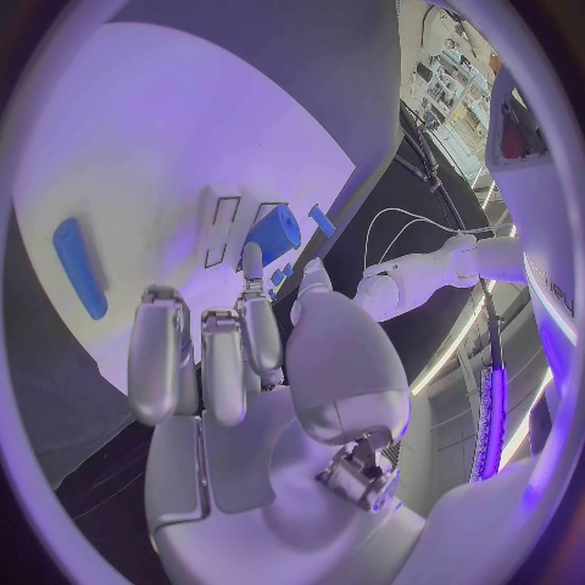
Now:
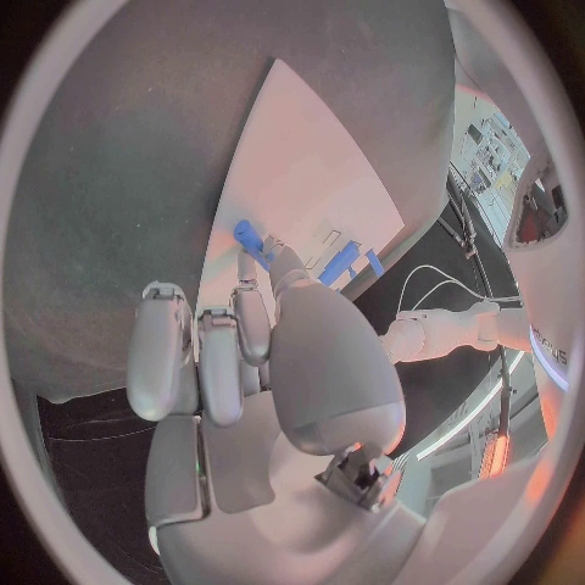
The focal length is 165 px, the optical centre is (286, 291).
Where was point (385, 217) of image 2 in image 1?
[324, 160]
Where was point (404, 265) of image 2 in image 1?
[364, 213]
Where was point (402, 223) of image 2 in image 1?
[353, 166]
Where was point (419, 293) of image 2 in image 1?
[386, 239]
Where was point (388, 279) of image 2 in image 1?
[350, 233]
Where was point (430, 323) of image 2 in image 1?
[403, 273]
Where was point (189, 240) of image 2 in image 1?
[41, 316]
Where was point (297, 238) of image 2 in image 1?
[175, 237]
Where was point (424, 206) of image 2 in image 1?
[377, 141]
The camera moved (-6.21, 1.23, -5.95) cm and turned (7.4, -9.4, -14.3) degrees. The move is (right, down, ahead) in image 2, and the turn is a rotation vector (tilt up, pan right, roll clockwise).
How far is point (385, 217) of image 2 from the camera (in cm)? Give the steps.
In image 1: (324, 160)
Lens distortion: too large to triangulate
Depth by eye ≈ 23.5 cm
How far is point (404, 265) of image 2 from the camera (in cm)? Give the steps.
In image 1: (364, 213)
Lens distortion: too large to triangulate
Depth by eye ≈ 65.2 cm
